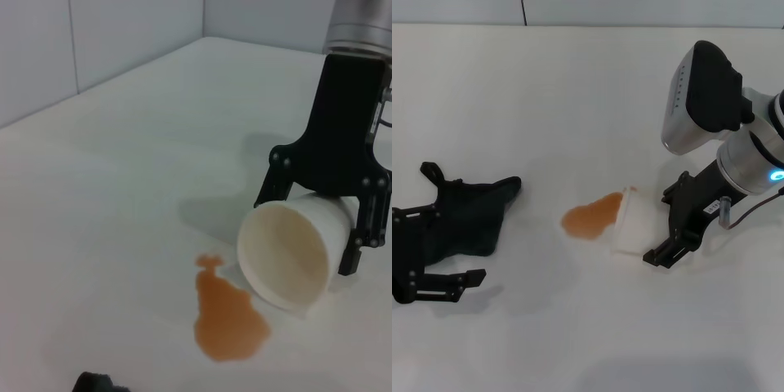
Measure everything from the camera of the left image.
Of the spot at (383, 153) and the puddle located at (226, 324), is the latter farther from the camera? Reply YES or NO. NO
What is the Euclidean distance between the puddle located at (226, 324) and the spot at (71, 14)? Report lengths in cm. About 44.7 cm
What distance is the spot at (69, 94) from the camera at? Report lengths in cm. About 64.4 cm
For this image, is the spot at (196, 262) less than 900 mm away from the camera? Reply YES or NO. YES
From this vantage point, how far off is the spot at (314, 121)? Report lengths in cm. About 34.2 cm
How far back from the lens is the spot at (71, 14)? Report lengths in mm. About 610 mm
